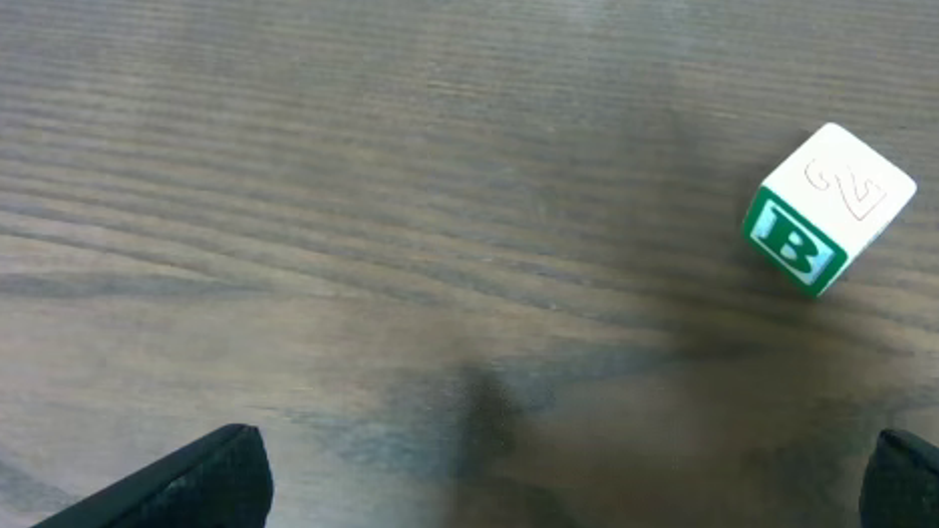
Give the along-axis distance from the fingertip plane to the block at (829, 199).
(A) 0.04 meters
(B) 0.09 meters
(B) 0.09 meters
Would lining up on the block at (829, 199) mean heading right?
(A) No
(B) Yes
(B) Yes
